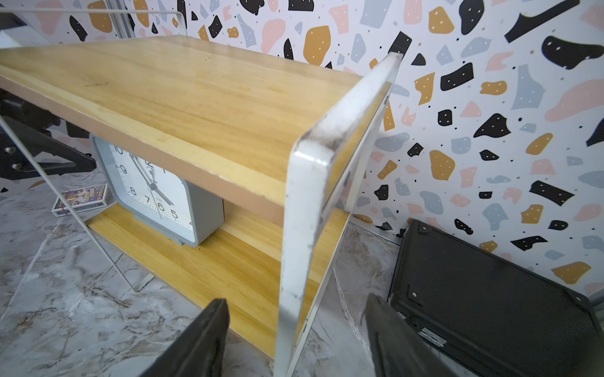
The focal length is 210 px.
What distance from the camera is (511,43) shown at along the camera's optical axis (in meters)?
0.289

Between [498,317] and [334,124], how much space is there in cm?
44.9

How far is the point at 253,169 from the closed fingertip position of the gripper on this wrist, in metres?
0.061

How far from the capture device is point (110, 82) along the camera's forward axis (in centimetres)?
14.1

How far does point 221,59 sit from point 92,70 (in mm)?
101

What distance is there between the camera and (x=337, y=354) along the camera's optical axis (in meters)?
0.324

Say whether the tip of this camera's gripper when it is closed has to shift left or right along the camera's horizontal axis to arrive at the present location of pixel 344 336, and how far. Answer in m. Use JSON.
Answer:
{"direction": "right", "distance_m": 0.076}

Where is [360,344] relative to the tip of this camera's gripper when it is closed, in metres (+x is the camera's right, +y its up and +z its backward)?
(0.100, -0.183, -0.242)

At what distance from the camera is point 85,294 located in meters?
0.352

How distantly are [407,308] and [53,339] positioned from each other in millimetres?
528

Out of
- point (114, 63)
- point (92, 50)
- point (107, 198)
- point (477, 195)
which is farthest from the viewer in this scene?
point (107, 198)

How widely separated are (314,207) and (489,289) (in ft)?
1.536

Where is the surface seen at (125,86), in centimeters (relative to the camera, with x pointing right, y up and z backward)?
(-11.3, 6.2, -13.8)

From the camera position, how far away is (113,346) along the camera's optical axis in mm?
307

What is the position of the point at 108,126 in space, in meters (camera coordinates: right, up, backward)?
(-0.092, 0.028, -0.103)

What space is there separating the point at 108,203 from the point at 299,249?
61.4 cm

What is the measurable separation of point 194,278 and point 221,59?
8.48 inches

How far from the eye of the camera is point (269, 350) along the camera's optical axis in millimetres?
186

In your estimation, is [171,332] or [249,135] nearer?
[249,135]

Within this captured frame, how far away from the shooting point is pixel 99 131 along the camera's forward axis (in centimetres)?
10.9

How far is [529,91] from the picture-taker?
0.302 meters

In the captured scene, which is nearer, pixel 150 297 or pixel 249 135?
pixel 249 135

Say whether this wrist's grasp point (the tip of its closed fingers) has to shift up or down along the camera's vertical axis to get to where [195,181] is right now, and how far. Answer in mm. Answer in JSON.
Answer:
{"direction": "up", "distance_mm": 53}

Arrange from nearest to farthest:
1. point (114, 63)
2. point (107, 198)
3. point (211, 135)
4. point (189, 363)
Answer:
point (189, 363), point (211, 135), point (114, 63), point (107, 198)

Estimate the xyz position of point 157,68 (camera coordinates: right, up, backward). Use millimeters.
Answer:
(-114, 90, -172)

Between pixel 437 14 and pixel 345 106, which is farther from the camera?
pixel 437 14

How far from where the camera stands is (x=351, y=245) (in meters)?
0.475
